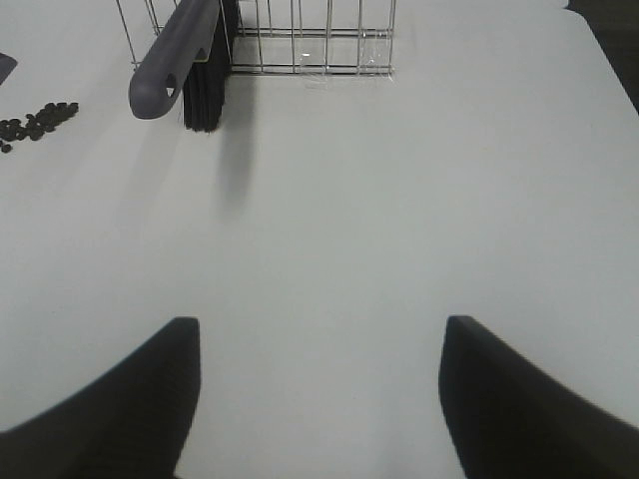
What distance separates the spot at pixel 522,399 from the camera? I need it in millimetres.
Maybe 81 millimetres.

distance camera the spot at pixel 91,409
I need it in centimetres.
Roughly 7.7 centimetres.

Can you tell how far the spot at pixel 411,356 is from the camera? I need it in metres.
The spot at pixel 411,356 sits about 0.360 metres away.

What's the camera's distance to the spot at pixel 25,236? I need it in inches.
About 16.7 inches from the camera.

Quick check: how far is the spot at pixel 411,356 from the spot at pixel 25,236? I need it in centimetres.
They're about 33.2 centimetres apart.

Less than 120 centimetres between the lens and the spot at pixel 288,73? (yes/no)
yes

